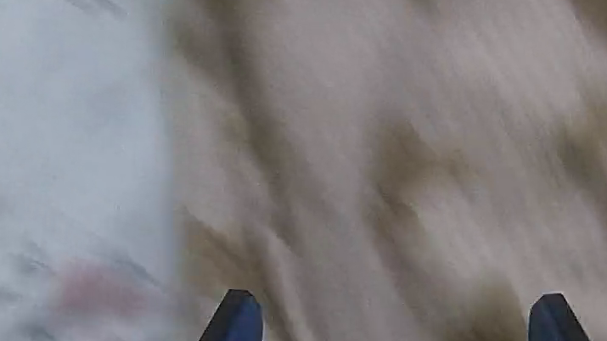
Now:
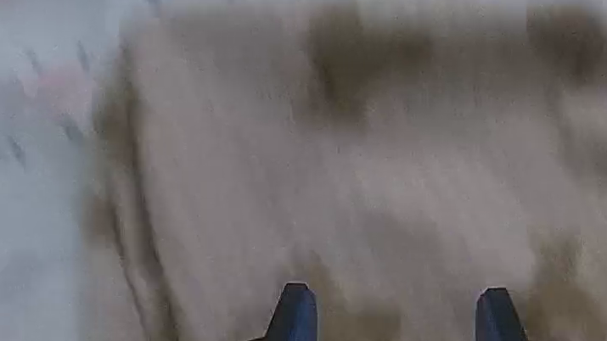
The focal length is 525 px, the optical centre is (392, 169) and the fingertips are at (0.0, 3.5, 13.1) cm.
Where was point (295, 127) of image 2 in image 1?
out of view
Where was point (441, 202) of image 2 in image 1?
[499, 60]
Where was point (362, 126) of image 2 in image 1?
out of view
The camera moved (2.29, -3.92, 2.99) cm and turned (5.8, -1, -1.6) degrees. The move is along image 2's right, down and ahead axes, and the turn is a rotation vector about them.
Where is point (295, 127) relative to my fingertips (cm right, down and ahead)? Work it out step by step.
Match in image 1: out of view, so can't triangulate
Depth ≈ 15.9 cm
Right of the camera = (x - centre x) × depth / focal length = (295 - 392) × 15.9 / 525 = -2.9 cm
Down from the camera = (y - centre y) × depth / focal length = (127 - 169) × 15.9 / 525 = -1.3 cm
Offset = (right, down, depth) - fingertips = (-2.9, -1.3, 15.9) - (0.0, 3.5, 13.1) = (-2.9, -4.8, 2.8) cm
If I closed now, would that point be between the fingertips? no
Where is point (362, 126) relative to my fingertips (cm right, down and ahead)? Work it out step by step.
Match in image 1: out of view, so can't triangulate
Depth ≈ 16.2 cm
Right of the camera = (x - centre x) × depth / focal length = (362 - 392) × 16.2 / 525 = -0.9 cm
Down from the camera = (y - centre y) × depth / focal length = (126 - 169) × 16.2 / 525 = -1.3 cm
Offset = (right, down, depth) - fingertips = (-0.9, -1.3, 16.2) - (0.0, 3.5, 13.1) = (-0.9, -4.8, 3.1) cm
If I closed now, would that point be between the fingertips? no
